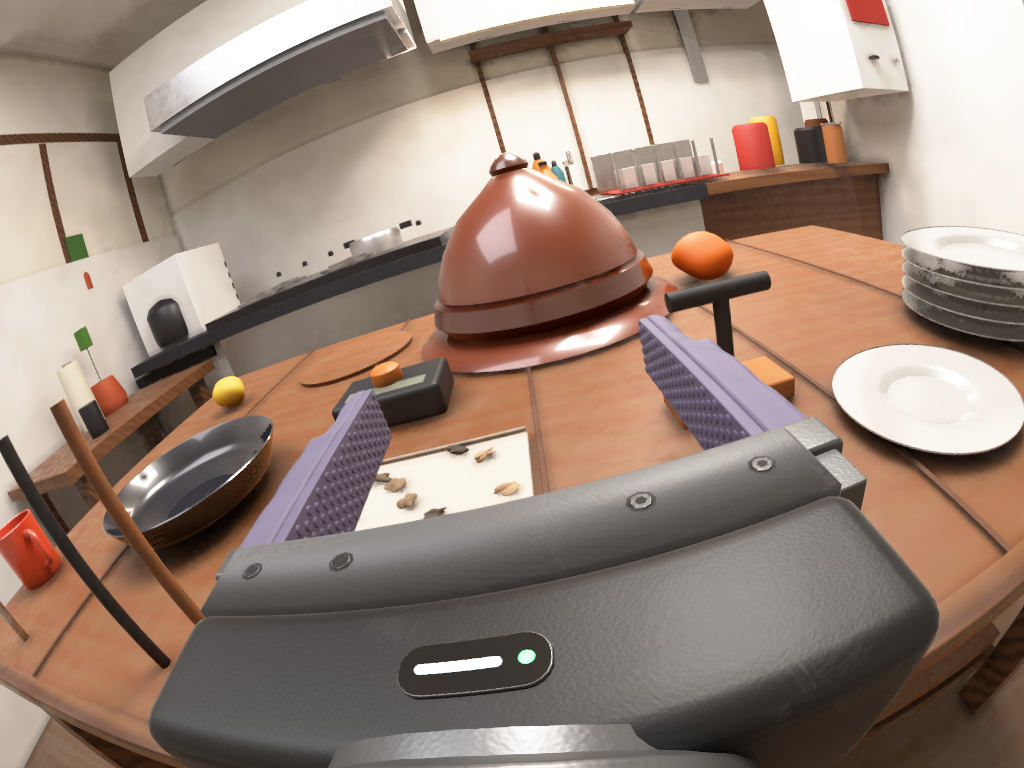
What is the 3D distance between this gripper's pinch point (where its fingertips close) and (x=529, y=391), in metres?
0.363

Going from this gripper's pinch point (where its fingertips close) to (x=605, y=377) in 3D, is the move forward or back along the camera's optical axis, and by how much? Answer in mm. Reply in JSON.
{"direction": "forward", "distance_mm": 349}

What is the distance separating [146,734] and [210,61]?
236.6 centimetres

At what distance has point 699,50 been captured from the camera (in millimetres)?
2164

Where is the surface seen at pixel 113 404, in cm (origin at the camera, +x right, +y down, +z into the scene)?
(-189.9, 9.8, 161.8)

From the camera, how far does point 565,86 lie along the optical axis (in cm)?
228.0

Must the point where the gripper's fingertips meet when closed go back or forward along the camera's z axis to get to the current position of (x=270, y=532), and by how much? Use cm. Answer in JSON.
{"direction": "back", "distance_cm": 8.4}

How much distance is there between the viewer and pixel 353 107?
2321 mm

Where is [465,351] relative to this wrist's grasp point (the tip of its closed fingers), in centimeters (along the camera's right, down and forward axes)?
(-6.9, -4.7, 50.2)

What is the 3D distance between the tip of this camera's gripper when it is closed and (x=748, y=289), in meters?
0.284

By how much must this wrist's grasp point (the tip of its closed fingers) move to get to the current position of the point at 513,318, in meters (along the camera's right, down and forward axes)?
(0.003, -0.090, 0.451)

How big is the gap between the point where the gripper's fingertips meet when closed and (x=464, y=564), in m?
0.125

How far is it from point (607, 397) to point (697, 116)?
271.2 cm

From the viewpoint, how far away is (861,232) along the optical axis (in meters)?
1.786

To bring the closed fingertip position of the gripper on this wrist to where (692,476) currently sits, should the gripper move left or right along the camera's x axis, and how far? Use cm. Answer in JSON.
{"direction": "right", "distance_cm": 3.0}

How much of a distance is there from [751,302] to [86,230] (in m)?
3.057

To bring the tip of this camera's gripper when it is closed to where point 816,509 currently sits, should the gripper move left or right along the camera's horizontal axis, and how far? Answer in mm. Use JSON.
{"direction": "right", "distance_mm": 43}

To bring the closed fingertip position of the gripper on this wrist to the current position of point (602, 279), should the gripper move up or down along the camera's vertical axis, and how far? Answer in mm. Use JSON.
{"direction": "up", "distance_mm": 147}

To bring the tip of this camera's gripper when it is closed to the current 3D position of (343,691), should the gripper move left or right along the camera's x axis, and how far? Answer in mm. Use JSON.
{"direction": "left", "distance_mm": 20}

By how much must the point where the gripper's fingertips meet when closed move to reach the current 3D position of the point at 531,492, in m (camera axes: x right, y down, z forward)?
(0.017, 0.088, 0.176)
